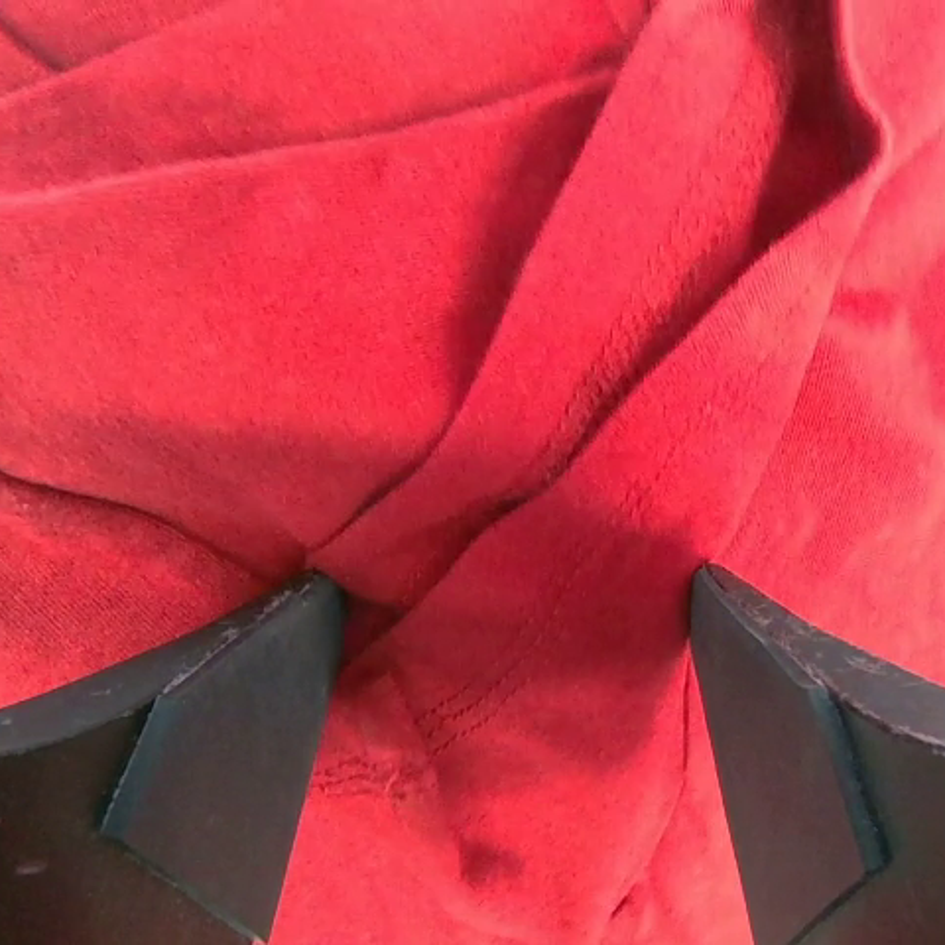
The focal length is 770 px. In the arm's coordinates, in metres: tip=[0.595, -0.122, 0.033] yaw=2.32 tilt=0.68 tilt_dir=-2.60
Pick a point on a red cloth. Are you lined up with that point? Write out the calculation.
Red cloth: pixel (501, 314)
Where the gripper would land if lowered vertically: (509, 567)
Offset right in the picture ≈ 0.000 m
Offset up in the picture ≈ 0.048 m
Picture right, in the arm's axes = (cos(yaw), sin(yaw)) = (cos(2.32), sin(2.32)) = (-0.681, 0.732)
Picture up, in the arm's axes = (-sin(yaw), cos(yaw)) = (-0.732, -0.681)
Move = offset right × picture right + offset up × picture up = 0.000 × (-0.681, 0.732) + 0.048 × (-0.732, -0.681) = (-0.035, -0.033) m
Goal = tip + move = (0.595, -0.122) + (-0.035, -0.033) = (0.560, -0.155) m
Length of the move = √((-0.035)² + (-0.033)²) = 0.048 m
Lined up (within 0.02 m)? 0.048 ≥ 0.02, so no
